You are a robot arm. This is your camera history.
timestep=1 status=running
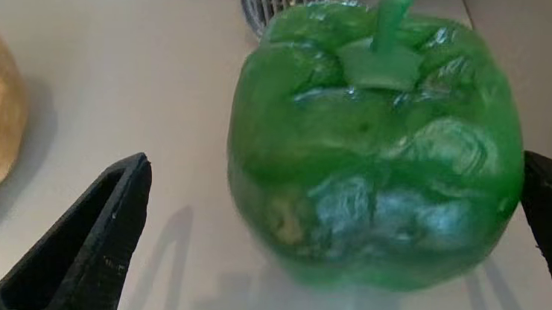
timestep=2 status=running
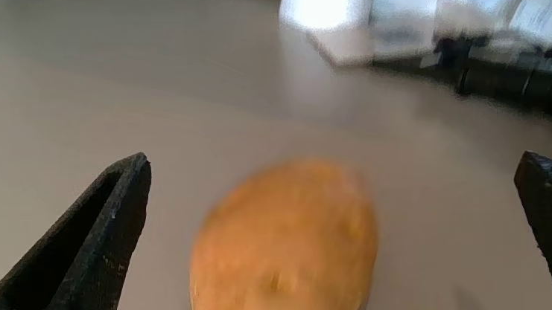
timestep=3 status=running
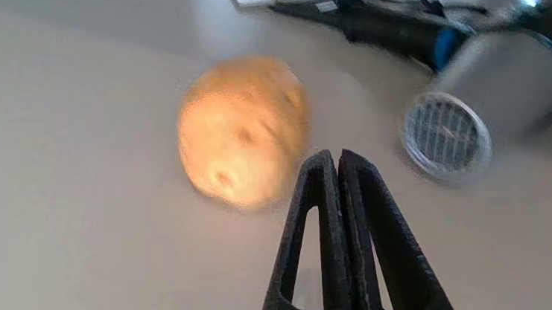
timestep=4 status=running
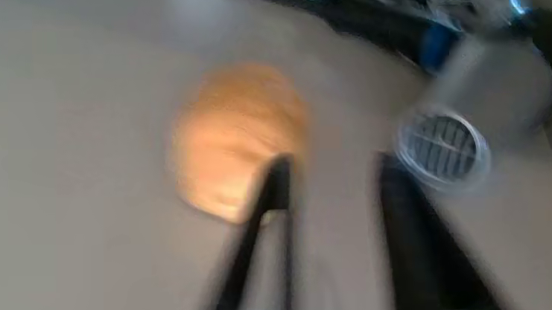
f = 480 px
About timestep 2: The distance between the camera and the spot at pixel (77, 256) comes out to 83 mm.
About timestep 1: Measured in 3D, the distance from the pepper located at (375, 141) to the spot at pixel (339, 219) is 17 mm.
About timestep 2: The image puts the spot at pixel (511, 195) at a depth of 261 mm.
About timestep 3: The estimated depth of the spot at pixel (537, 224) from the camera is 260 mm.
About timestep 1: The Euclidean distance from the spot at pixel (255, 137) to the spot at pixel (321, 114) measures 15 mm.
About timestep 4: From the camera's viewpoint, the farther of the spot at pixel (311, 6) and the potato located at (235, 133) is the spot at pixel (311, 6).
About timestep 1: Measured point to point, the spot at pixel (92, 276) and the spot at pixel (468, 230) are 73 mm apart.
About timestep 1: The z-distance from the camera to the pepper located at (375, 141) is 92 mm.
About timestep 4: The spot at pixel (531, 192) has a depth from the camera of 303 mm.
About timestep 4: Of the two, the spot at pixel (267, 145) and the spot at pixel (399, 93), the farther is the spot at pixel (399, 93).
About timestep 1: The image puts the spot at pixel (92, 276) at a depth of 85 mm.
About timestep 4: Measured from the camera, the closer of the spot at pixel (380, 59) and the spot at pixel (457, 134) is the spot at pixel (457, 134).
